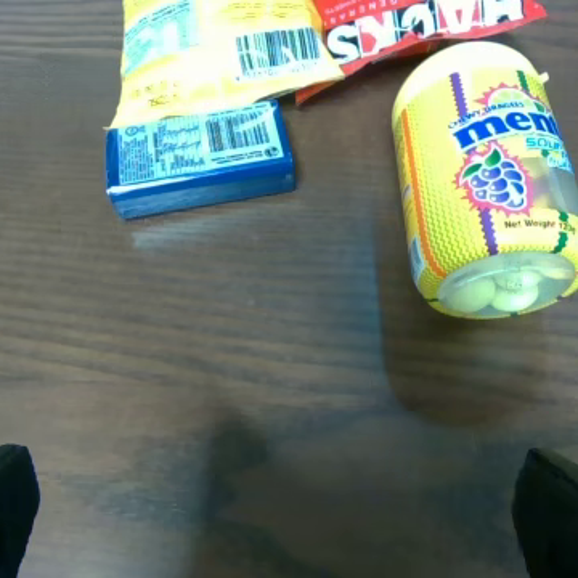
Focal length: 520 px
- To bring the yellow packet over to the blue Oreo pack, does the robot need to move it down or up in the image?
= down
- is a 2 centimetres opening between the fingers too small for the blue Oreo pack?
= Yes.
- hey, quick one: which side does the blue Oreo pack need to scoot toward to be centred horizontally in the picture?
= right
